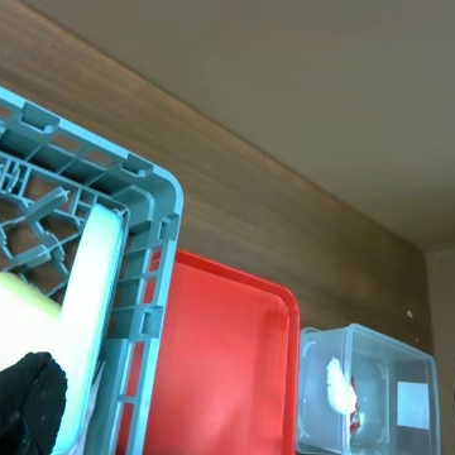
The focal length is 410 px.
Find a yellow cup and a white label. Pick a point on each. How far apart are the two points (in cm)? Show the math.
Yellow cup: pixel (0, 322), depth ≈ 29.6 cm
White label: pixel (413, 391), depth ≈ 77.2 cm
Difference across the image ≈ 53.5 cm
Depth difference = 77.2 - 29.6 = 47.6 cm
Distance = sqrt(difference across the image^2 + depth difference^2) = sqrt(53.5^2 + 47.6^2) = 71.6 cm
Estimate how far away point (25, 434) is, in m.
0.083
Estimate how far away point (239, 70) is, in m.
0.517
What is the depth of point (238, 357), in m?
0.556
